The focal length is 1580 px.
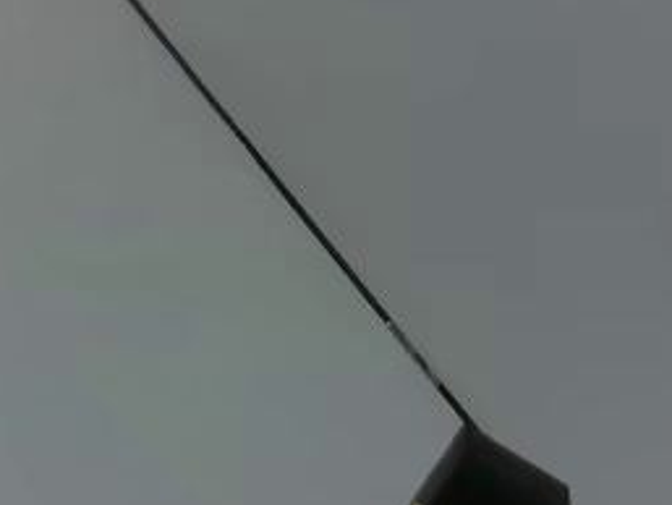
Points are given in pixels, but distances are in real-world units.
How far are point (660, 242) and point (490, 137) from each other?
88 mm

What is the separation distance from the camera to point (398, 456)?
83.6 centimetres

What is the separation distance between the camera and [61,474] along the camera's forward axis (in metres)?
0.779

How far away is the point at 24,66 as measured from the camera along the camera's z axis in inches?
32.15

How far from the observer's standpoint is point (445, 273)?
30.34 inches

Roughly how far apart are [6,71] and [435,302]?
0.818 ft

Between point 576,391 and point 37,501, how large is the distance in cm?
26.8

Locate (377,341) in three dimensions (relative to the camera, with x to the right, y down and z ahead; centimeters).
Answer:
(2.2, 4.8, 84.5)

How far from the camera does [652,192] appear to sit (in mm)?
618

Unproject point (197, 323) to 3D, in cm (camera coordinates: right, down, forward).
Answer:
(-7.2, 3.7, 81.8)

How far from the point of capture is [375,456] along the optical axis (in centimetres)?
83.3

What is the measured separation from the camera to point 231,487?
2.643 ft

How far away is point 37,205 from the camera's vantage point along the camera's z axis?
31.67 inches

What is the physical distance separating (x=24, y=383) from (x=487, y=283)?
235mm

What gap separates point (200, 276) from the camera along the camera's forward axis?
82.3 cm

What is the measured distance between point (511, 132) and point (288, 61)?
0.142 m

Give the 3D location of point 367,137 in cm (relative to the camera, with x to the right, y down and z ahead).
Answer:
(1.5, -5.4, 74.7)

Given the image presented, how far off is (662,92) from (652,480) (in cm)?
23.3
